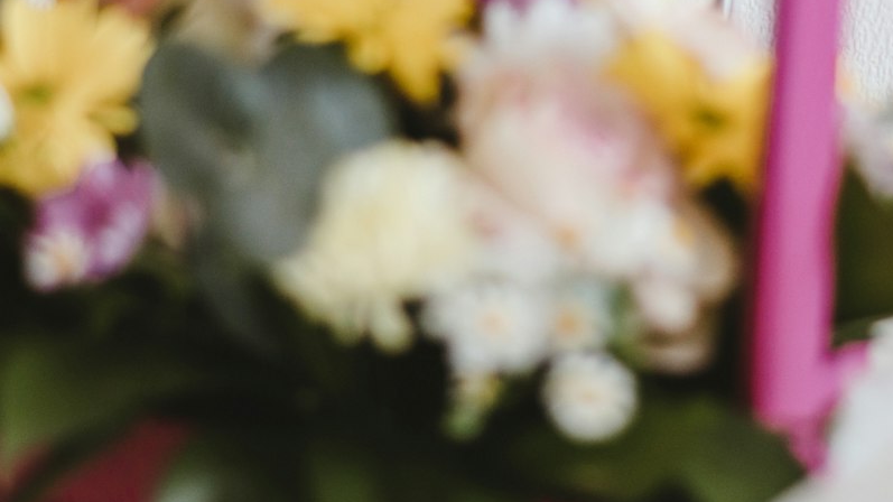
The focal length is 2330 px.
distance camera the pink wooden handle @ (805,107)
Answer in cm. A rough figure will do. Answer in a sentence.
The pink wooden handle @ (805,107) appears at a camera distance of 58 cm.
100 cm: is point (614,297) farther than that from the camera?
no
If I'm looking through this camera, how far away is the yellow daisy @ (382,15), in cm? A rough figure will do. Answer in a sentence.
The estimated depth of the yellow daisy @ (382,15) from the camera is 63 cm.
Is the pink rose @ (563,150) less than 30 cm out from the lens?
no
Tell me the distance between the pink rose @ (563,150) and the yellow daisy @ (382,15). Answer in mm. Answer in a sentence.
A straight line from the pink rose @ (563,150) to the yellow daisy @ (382,15) would be 76 mm long.
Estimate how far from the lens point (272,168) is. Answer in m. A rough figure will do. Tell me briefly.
The distance from the camera to point (272,168) is 0.58 m.
